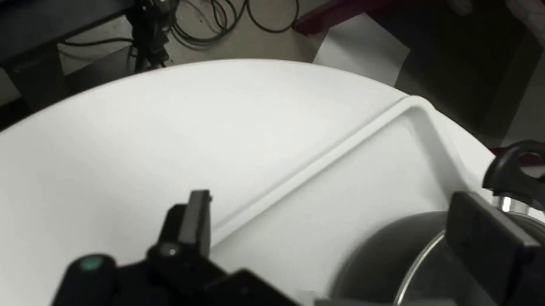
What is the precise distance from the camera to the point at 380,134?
0.480 meters

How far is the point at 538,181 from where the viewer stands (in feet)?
1.380

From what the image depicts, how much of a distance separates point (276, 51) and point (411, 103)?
2.788ft

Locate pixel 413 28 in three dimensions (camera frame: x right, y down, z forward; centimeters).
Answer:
(46.9, -41.8, 148.4)

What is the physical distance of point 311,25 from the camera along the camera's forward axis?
4.080 ft

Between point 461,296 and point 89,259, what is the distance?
334 millimetres

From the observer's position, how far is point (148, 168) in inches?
15.08

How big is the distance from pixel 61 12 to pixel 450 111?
1393 millimetres

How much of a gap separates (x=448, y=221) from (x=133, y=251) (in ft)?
0.934

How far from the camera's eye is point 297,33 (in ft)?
4.277

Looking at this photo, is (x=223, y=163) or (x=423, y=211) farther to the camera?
(x=423, y=211)

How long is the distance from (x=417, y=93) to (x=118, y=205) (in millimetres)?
1277

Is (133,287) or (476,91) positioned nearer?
(133,287)

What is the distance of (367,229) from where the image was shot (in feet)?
1.520

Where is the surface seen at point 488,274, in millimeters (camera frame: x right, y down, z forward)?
(67, 38, 140)

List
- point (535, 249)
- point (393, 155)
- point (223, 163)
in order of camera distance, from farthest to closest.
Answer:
point (393, 155) > point (223, 163) > point (535, 249)

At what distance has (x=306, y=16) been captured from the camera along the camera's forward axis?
1261 millimetres

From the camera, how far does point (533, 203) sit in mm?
426

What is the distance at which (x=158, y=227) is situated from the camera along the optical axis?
38.1 centimetres

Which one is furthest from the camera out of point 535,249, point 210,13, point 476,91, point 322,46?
point 476,91

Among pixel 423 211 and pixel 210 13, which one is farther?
pixel 210 13

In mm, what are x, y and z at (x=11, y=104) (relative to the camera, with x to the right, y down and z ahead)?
(-583, -108, 936)

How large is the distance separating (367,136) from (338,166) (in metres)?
0.042
